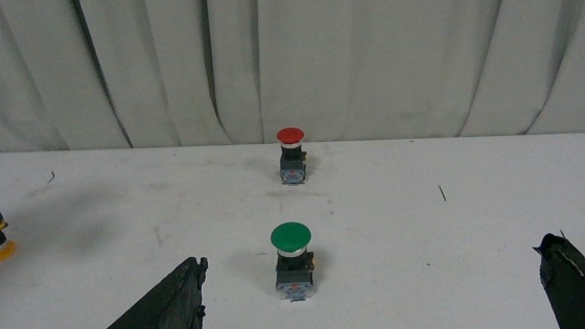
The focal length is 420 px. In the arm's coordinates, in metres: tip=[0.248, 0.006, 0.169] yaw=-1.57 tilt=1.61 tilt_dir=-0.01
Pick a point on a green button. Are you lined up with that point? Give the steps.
Green button: pixel (293, 261)
Going straight down, the gripper lands: below the picture
Error right in the picture ≈ -0.041 m
Error up in the picture ≈ 0.229 m
Picture right, in the arm's axes = (cos(yaw), sin(yaw)) = (cos(-1.57), sin(-1.57)) = (0.001, -1.000)
Picture up, in the arm's axes = (-sin(yaw), cos(yaw)) = (1.000, 0.001)
Move = error right × picture right + error up × picture up = -0.041 × (0.001, -1.000) + 0.229 × (1.000, 0.001) = (0.229, 0.041) m
Target = tip + move = (0.248, 0.006) + (0.229, 0.041) = (0.477, 0.047) m
Length of the move = √(0.229² + 0.041²) = 0.233 m
Lined up (within 0.02 m)? 0.233 ≥ 0.02, so no
